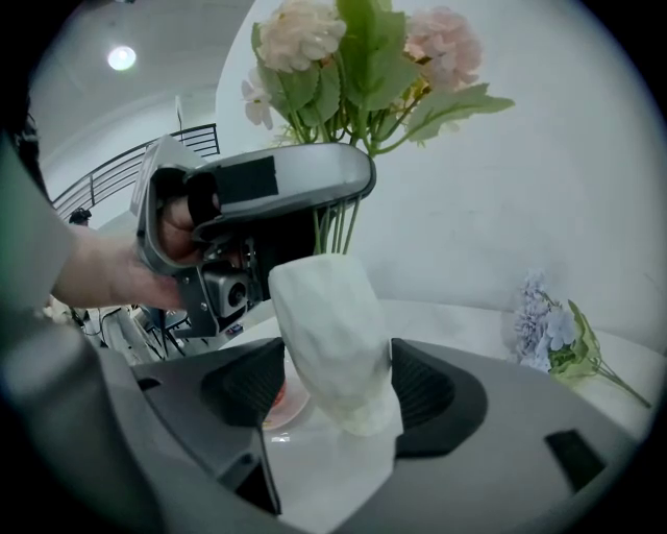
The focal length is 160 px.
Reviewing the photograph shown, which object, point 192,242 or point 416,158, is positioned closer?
point 192,242

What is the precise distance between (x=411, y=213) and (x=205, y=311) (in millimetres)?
358

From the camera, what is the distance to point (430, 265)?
0.307 m

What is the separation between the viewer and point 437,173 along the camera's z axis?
9.05 inches

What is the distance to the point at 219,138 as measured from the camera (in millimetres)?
1985

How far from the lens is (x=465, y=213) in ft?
0.717

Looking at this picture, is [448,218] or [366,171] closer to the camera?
[366,171]

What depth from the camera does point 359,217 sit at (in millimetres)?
425

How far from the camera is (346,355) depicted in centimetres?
5.8

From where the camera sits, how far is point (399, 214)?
0.325 m

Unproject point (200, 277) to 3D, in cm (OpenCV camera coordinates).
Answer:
(-10.3, 1.2, 9.7)

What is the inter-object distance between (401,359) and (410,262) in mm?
326

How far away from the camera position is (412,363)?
1.98 inches

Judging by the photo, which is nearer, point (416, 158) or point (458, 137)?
point (458, 137)

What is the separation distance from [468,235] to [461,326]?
0.531 feet

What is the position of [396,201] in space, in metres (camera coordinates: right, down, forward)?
(0.132, -0.132, 0.319)

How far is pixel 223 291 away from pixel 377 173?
36.3 centimetres

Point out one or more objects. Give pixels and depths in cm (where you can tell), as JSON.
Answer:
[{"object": "white textured vase", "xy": [332, 328], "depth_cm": 5.6}, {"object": "lilac sprig", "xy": [546, 328]}, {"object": "stems", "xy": [337, 232]}]
